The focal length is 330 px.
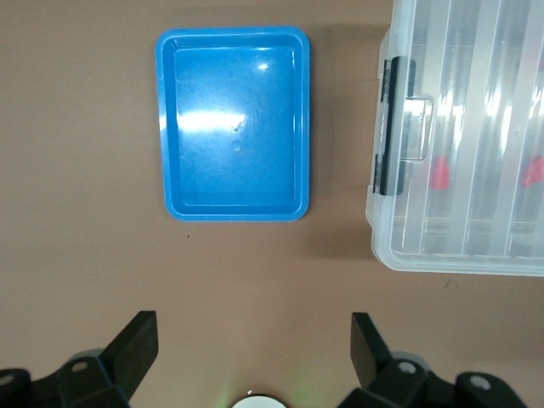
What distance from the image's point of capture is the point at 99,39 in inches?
22.91

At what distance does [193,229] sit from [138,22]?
383 millimetres

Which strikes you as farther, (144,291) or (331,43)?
(144,291)

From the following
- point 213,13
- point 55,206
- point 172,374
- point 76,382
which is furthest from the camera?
point 172,374

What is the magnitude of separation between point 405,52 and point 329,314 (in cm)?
49.0

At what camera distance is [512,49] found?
1.838ft

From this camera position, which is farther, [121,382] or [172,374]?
[172,374]

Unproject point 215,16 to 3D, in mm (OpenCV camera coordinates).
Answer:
(-103, -333, 570)

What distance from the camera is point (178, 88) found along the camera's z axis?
0.594m

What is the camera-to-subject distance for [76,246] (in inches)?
25.86

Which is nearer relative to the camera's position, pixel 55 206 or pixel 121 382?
pixel 121 382

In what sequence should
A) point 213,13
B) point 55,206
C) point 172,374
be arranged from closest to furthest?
point 213,13, point 55,206, point 172,374

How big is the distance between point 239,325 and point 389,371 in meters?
0.618

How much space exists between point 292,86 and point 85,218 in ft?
1.553

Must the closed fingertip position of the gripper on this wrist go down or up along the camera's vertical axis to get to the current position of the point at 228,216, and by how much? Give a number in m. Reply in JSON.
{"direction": "up", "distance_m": 0.046}

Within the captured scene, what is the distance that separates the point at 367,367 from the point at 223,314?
59.4 cm

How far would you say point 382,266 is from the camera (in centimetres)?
64.8

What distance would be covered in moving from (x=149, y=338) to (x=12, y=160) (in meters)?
0.676

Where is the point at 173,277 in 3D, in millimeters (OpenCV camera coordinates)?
(-204, 141, 664)

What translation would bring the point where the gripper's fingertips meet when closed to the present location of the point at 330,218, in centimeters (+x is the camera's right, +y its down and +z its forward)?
(11.7, -4.2, 46.9)

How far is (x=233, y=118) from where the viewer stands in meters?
0.602

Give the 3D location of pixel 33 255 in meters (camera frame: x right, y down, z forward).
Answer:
(-0.490, 0.097, 0.663)

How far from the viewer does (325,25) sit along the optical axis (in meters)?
0.568

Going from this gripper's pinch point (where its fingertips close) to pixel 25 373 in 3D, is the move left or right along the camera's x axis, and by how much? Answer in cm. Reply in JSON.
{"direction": "left", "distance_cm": 7.0}

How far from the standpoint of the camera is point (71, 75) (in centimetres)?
59.5

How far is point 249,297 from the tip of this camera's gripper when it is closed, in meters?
0.520

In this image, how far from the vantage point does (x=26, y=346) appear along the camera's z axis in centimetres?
70.3
